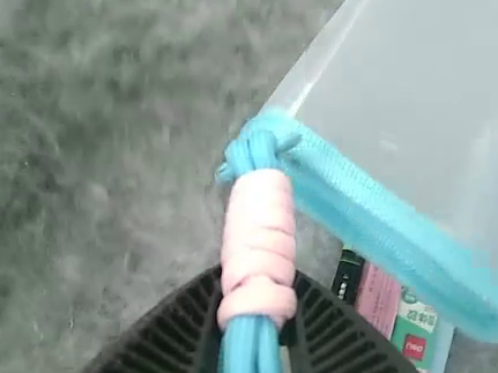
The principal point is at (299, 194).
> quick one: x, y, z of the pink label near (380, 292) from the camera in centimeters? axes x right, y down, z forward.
(3.4, 4.1, 21.6)
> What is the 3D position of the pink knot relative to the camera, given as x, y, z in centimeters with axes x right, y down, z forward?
(-0.9, 1.2, 11.5)
